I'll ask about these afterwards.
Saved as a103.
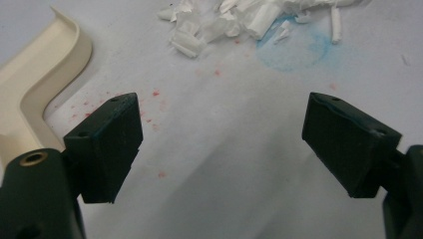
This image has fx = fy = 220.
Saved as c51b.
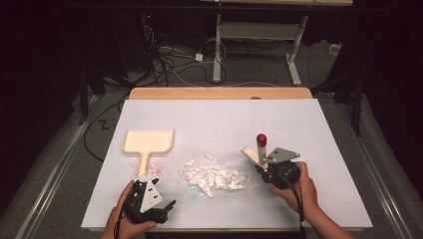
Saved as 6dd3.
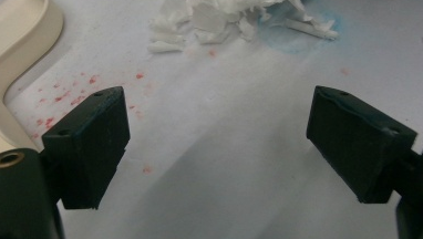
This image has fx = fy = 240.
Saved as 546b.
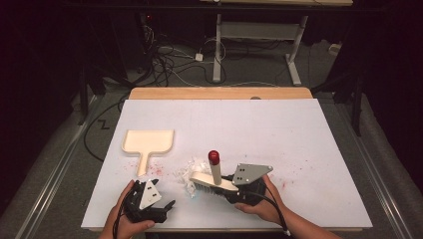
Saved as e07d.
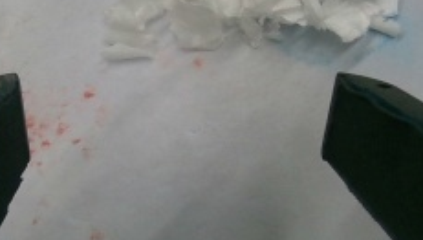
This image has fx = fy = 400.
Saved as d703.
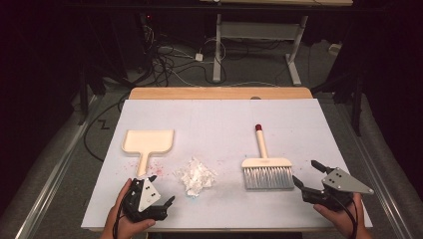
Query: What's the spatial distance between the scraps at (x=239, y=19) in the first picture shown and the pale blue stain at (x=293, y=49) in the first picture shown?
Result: 0.042m
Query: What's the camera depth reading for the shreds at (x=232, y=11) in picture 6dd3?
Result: 0.148m
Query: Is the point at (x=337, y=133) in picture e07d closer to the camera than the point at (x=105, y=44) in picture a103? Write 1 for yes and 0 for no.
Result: 1
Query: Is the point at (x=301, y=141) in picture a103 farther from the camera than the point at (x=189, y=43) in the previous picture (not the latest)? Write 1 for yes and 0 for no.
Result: 0
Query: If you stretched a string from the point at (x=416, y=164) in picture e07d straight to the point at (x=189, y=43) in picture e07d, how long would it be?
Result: 0.102m
